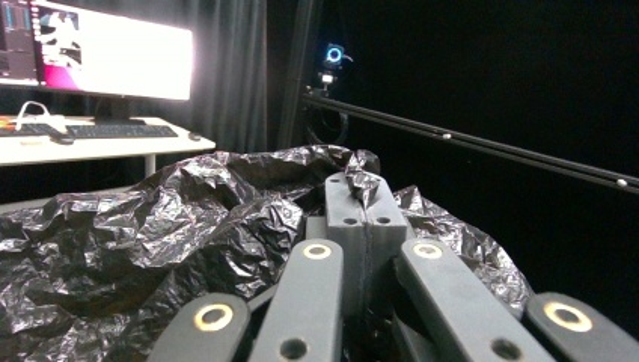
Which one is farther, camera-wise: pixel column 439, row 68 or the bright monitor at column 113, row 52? The bright monitor at column 113, row 52.
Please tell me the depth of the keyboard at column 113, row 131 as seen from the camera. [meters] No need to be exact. Approx. 1.41 m.
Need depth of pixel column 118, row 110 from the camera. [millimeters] Approx. 1603 mm.
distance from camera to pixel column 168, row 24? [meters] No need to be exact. Approx. 1.53 m.
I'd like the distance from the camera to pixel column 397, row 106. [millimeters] Approx. 1264 mm.
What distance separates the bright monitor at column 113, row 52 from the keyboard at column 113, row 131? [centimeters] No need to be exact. Approx. 36 cm.
